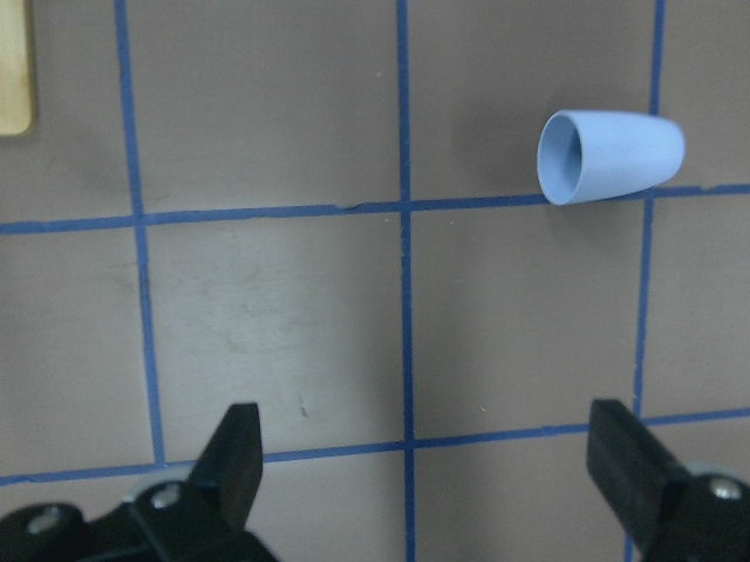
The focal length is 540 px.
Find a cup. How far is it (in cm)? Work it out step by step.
Position in the image: (594, 155)
Edge pixels: (537, 157), (683, 157)
Size in pixels = 683 - 537 = 146 px
Actual size ~ 12.3 cm
Distance from the camera = focal length * actual size / size in pixels = 540 * 12.3 / 146 = 45.5 cm
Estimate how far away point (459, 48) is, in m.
0.490
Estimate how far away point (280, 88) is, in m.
0.448
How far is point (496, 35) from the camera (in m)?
0.497
